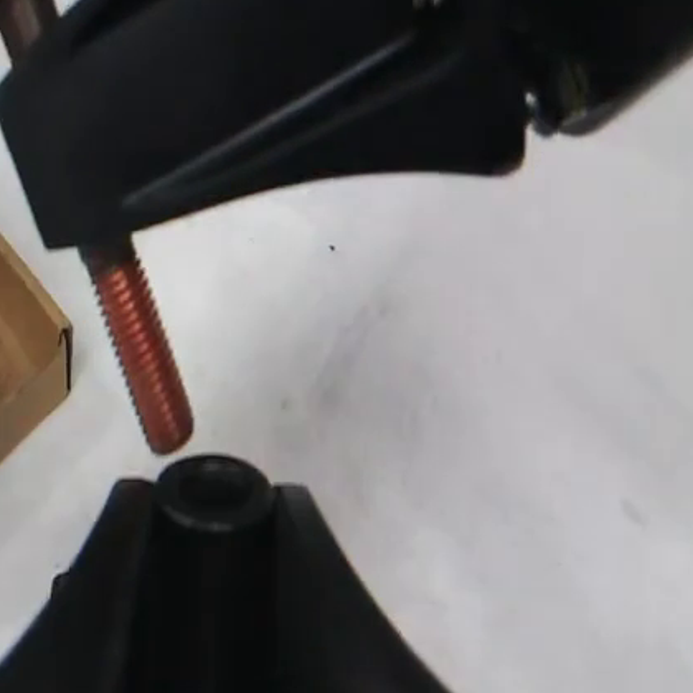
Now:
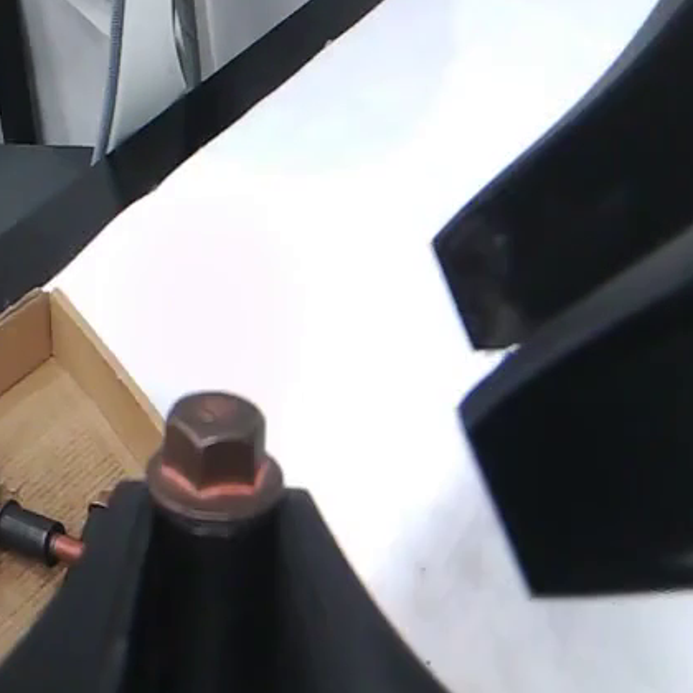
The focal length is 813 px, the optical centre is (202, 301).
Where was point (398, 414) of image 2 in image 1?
[271, 265]
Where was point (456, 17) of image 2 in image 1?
out of view
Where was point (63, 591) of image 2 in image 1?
on the gripper
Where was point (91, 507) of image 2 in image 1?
out of view
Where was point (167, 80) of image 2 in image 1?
out of view
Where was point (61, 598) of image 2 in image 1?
on the gripper
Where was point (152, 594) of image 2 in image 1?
on the gripper
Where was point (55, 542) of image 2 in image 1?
out of view
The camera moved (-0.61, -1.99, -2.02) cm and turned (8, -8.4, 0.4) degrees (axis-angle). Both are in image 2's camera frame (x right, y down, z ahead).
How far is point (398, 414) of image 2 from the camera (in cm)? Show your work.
In image 1: (271, 265)
Lens distortion: small
Without the rotation = (271, 265) rotated by (-8, 8.4, -0.4) degrees = (394, 379)
Shift in y = 379 − 414 = -35 px
Pixels from centre = 379 − 301 = 78 px
Depth = (focal length × move down − pixels from centre × move ahead) / shift = (813 × (-1.99) − 78 × (-2.02)) / (-35) = (-1617.87 − (-157.56)) / (-35) = -1460.31 / (-35) = 41.7 cm
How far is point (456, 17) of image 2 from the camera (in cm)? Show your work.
In image 1: out of view, so can't triangulate
Depth by eye ≈ 62.9 cm
